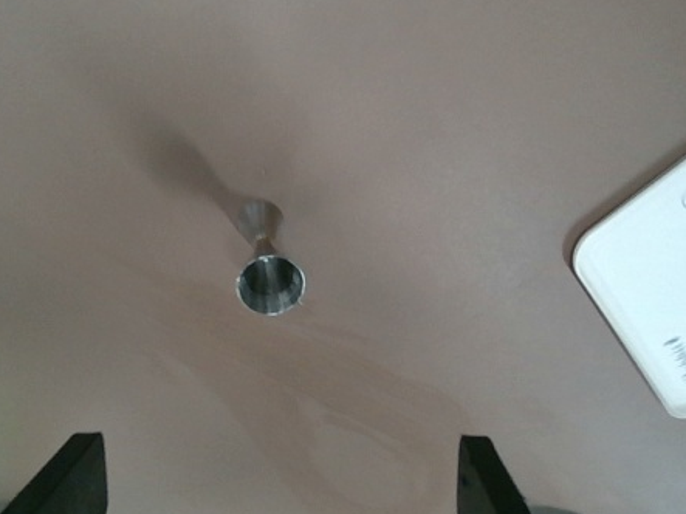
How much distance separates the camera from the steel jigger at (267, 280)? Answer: 42 centimeters
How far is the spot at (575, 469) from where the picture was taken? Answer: 74 centimeters
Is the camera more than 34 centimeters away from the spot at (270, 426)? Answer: Yes
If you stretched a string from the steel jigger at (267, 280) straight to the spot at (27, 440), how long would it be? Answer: 34 centimeters
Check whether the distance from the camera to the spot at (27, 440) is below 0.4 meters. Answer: No
